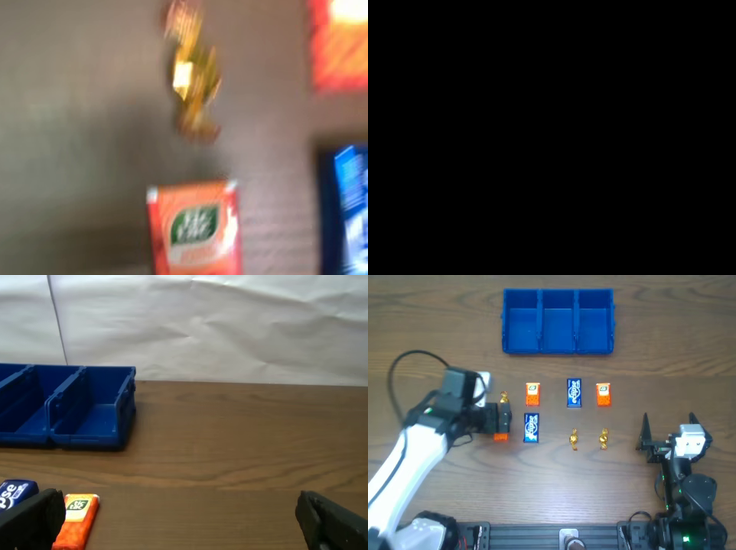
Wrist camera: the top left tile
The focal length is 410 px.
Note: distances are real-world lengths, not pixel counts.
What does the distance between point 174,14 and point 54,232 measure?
0.352 feet

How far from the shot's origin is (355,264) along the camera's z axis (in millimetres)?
172

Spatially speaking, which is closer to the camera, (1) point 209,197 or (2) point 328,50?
(1) point 209,197

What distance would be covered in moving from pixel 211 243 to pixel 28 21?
0.389 feet

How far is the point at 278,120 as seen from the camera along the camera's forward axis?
188mm

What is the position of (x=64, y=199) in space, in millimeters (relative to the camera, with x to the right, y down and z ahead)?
(-51, 27, 174)

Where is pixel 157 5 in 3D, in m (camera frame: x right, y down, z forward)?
(-0.011, -0.057, 0.181)

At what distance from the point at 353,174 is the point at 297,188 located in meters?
0.027

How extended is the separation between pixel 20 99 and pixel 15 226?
0.176ft

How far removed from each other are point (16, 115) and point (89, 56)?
38 millimetres

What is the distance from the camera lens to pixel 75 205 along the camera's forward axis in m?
0.175

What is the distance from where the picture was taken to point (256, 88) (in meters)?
0.187

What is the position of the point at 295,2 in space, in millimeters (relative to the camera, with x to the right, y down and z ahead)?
(52, -62, 190)

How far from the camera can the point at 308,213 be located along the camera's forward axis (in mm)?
190

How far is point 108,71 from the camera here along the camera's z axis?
17.7 centimetres

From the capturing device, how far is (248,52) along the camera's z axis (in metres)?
0.186

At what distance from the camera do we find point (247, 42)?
18.6 centimetres

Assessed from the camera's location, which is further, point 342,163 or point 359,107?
point 359,107

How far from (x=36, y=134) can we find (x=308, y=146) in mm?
122

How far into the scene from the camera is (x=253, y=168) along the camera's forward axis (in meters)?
0.186
